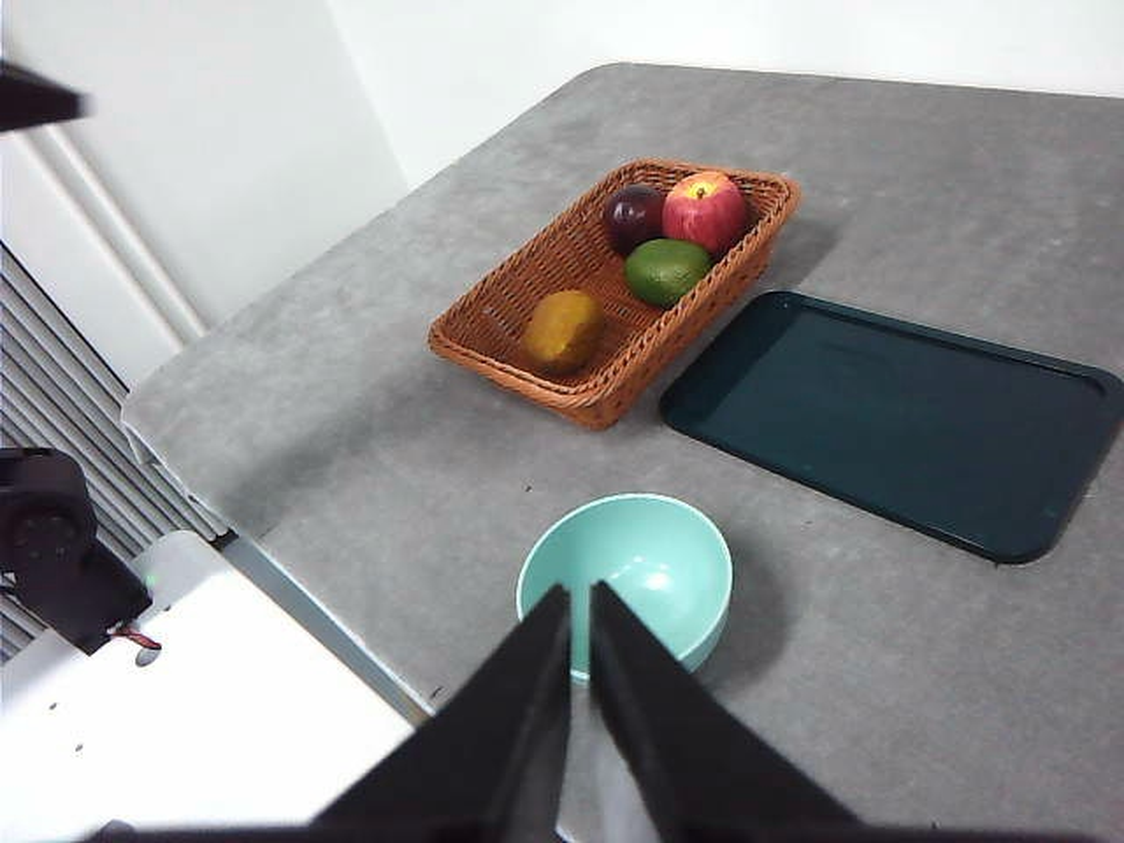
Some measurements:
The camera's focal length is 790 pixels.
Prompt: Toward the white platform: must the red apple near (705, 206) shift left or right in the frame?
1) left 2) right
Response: 1) left

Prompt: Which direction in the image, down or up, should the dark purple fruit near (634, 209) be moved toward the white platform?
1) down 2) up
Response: 1) down

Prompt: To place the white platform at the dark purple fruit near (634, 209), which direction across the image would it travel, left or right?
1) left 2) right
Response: 2) right

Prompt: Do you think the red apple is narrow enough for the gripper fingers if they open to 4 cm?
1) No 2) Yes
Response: 1) No

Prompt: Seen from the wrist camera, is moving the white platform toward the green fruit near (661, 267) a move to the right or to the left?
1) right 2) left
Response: 1) right

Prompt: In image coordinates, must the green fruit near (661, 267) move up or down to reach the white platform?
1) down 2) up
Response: 1) down

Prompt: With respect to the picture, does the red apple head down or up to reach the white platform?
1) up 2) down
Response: 2) down

